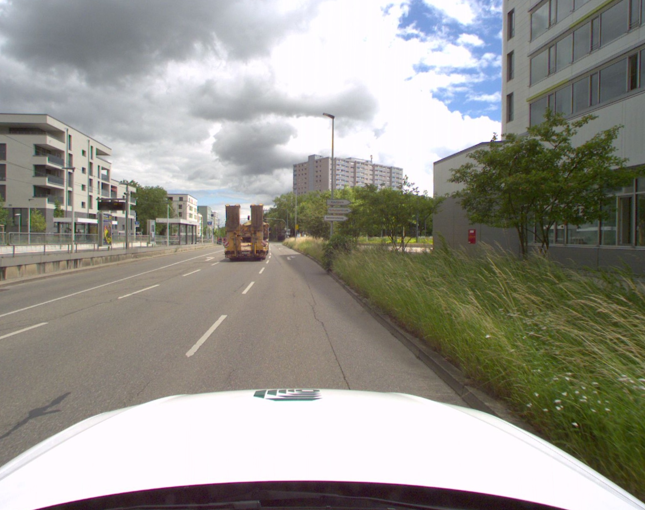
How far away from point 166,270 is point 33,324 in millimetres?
11965

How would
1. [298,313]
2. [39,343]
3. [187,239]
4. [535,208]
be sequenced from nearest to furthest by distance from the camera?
[39,343] → [298,313] → [535,208] → [187,239]

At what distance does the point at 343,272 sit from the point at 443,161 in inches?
615

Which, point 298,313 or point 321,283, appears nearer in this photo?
point 298,313

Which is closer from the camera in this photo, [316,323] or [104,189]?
[316,323]

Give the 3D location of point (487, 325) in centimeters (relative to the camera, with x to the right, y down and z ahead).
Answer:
(132, 56, 348)

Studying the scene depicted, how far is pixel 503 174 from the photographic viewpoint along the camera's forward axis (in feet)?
33.3

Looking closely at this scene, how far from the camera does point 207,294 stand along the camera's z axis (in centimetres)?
1101

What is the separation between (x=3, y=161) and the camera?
167 ft

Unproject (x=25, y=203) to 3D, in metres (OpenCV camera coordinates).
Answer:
(-41.25, -7.03, 51.47)

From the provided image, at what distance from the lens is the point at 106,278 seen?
14.9 m

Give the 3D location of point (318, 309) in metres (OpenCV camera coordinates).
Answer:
(-0.14, 1.14, 8.62)

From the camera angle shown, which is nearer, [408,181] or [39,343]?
[39,343]

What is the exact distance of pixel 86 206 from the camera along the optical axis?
64221 mm

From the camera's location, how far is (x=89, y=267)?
60.4 feet

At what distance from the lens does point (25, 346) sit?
5468 mm

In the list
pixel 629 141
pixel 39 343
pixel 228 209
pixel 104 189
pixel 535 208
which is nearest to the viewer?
pixel 39 343

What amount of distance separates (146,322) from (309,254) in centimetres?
2355

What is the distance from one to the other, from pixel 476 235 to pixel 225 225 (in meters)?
13.8

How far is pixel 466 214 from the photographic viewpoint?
32.1ft

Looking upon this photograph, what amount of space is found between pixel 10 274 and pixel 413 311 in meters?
14.2

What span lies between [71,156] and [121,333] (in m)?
66.1

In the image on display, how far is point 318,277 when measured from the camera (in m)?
15.4
